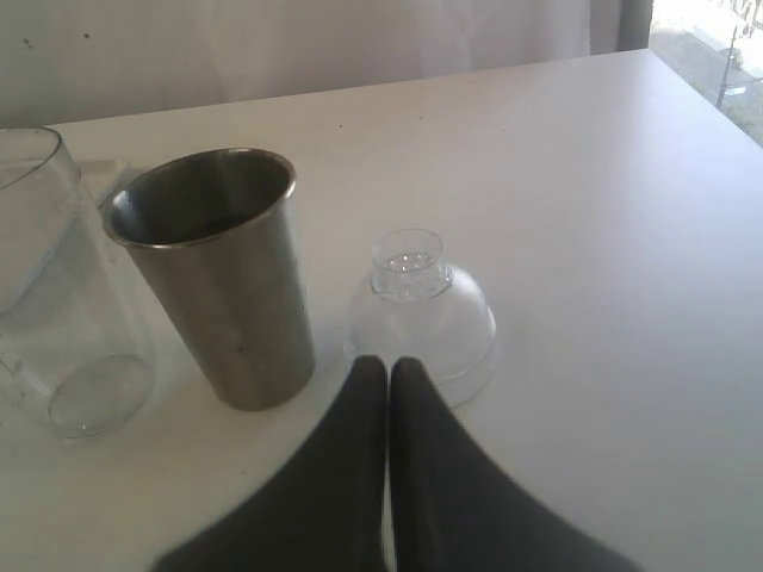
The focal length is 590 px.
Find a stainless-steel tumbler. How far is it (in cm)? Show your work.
Location: (203, 223)
Endpoints: (194, 155), (220, 396)
Apparent span = √((220 − 194)² + (396 − 155)²) = 242 px
Physical span ≈ 13.3 cm
Distance = focal length × physical span / apparent span = 590 × 13.3 / 242 = 32.4 cm
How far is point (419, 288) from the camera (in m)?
0.314
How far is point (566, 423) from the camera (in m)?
0.301
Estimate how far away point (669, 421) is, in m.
0.295
